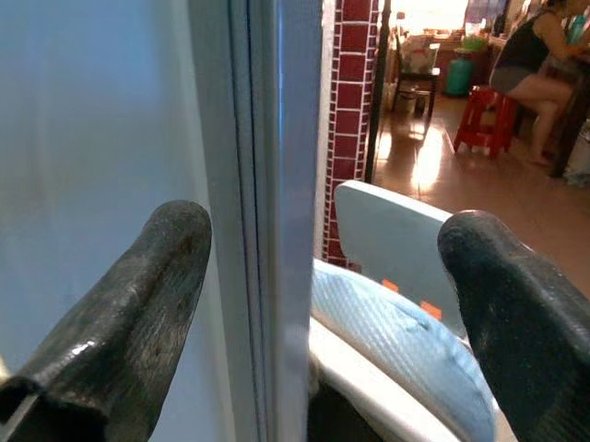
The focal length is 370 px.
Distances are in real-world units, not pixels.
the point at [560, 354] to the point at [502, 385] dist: 1.9cm
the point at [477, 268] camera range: 8.2cm
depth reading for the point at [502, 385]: 7.4cm
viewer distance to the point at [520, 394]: 6.9cm
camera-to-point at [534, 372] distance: 6.5cm
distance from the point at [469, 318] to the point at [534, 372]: 2.2cm
